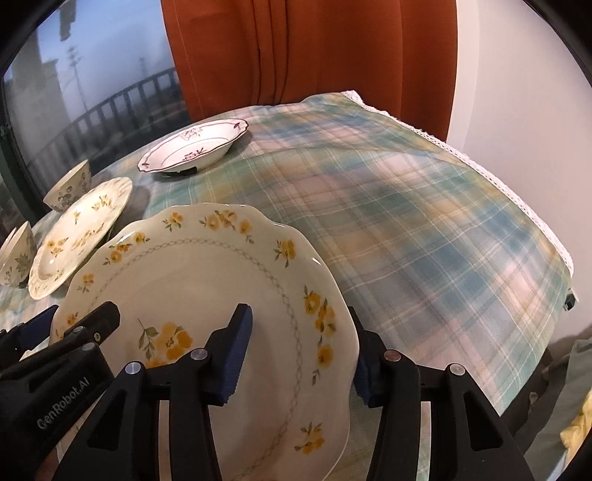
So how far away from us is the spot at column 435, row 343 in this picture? 10.9 centimetres
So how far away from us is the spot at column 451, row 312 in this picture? 11.9 centimetres
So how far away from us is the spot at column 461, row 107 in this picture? 64.5 centimetres
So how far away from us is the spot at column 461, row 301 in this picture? 12.3 centimetres
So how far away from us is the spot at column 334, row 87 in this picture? 43.0 centimetres
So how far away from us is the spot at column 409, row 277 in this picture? 14.0 centimetres
